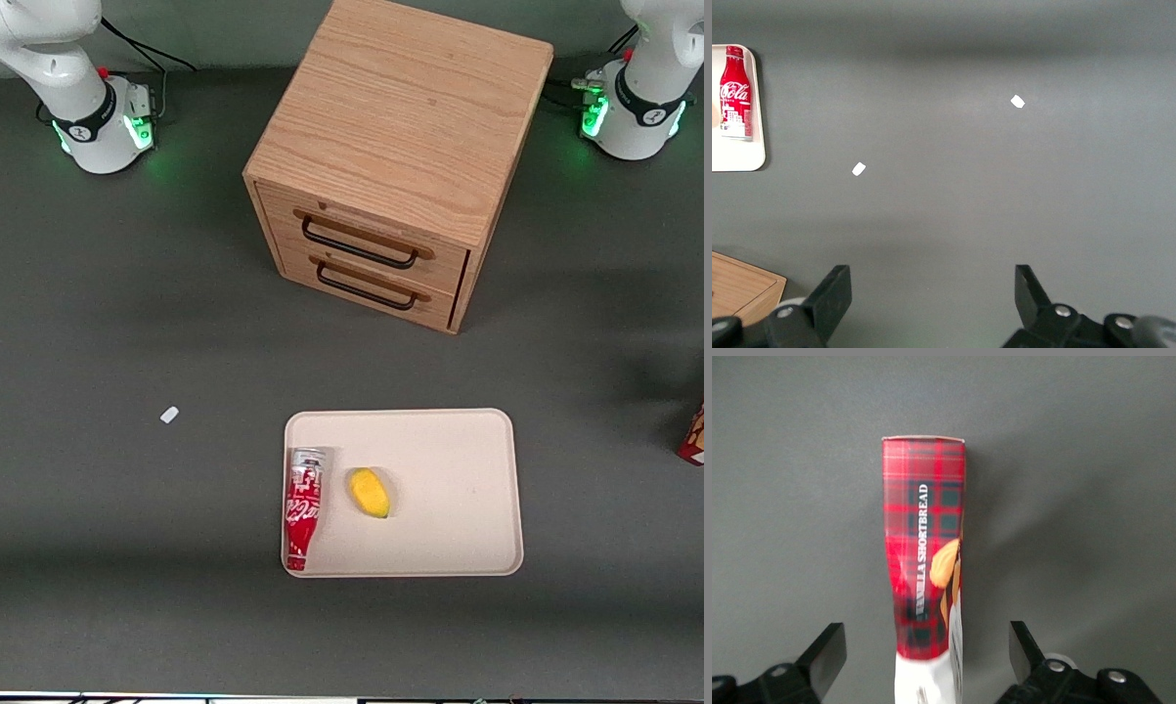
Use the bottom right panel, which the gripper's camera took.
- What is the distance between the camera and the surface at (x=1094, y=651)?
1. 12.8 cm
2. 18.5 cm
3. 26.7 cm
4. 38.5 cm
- 3
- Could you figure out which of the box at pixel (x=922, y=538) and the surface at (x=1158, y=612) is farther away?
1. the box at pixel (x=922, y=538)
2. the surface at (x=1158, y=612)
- 2
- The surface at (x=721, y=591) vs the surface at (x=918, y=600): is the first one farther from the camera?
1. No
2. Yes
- 2
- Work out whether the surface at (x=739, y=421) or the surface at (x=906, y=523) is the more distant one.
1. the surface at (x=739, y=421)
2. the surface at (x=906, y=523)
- 1
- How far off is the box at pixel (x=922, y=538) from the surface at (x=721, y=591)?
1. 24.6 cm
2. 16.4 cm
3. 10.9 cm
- 1
